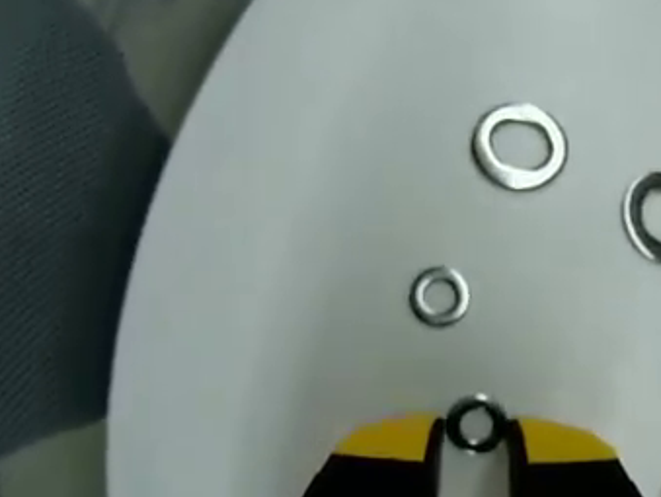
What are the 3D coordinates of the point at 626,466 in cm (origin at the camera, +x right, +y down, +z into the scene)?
(9.0, 7.5, 9.6)

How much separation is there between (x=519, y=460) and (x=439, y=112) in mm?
124

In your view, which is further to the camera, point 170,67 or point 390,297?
point 170,67

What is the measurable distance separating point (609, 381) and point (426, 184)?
3.66 inches

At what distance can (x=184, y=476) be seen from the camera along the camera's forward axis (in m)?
0.14

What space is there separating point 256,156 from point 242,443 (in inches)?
4.33

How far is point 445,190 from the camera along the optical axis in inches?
5.49

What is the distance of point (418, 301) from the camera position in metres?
0.13

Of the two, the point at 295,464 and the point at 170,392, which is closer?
the point at 295,464

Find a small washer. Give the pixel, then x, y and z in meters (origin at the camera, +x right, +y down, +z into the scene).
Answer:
[474,425], at (0.042, 0.057, 0.116)

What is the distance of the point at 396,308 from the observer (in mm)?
134

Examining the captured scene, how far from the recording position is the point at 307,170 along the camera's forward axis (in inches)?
6.23

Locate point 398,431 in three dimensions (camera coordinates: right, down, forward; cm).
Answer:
(1.5, 4.6, 9.7)

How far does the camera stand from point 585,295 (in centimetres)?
11.5

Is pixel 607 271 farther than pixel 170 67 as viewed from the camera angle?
No

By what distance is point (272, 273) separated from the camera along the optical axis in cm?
15.1

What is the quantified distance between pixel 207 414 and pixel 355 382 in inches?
2.41

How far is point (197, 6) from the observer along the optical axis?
0.720 feet
